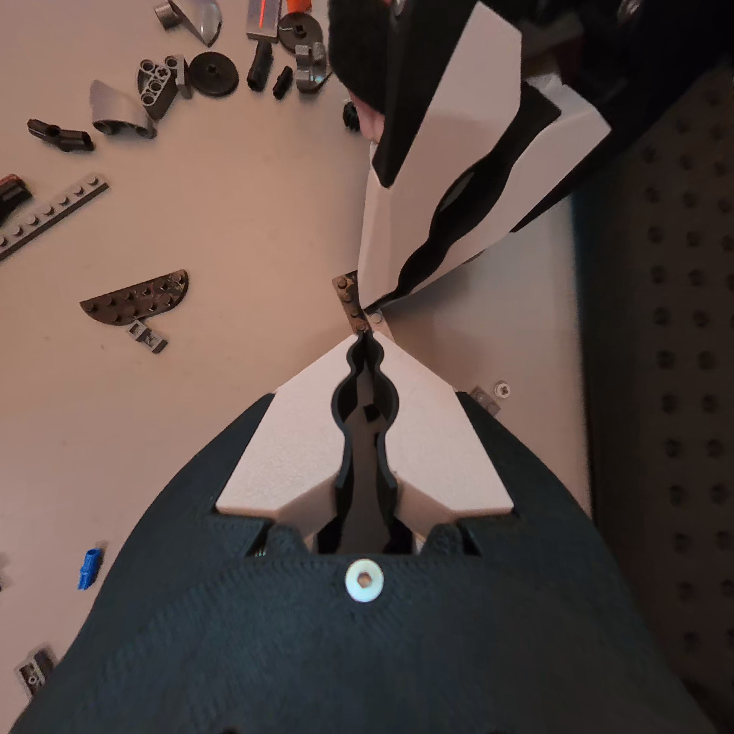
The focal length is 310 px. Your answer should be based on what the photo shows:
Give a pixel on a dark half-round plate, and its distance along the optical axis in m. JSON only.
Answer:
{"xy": [137, 300], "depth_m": 0.146}

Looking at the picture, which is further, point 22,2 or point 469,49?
point 22,2

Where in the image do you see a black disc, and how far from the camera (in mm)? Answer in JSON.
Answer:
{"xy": [213, 73], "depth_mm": 161}

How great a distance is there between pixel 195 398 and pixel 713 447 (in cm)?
25.4

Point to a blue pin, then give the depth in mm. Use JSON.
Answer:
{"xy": [89, 569], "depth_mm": 131}

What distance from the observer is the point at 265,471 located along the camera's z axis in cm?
7.1

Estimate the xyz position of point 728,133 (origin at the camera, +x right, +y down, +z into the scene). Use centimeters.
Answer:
(20.2, -13.0, 17.2)

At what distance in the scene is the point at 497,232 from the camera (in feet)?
0.396

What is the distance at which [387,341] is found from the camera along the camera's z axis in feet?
0.398

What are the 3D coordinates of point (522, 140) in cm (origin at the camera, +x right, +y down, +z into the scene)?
(4.7, -6.9, 9.3)

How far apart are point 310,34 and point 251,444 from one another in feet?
0.730

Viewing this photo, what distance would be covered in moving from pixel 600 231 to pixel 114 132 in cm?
25.8

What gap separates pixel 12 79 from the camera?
15.1 centimetres

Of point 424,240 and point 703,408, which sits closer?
point 424,240

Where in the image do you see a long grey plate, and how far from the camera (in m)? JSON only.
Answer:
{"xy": [52, 214], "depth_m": 0.145}

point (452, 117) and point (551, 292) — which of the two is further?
point (551, 292)

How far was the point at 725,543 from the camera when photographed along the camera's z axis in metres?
0.148

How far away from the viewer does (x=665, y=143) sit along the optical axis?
0.167 metres

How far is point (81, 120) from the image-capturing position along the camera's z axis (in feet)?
0.503

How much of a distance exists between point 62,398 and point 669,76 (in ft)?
0.815

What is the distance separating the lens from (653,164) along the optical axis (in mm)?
164
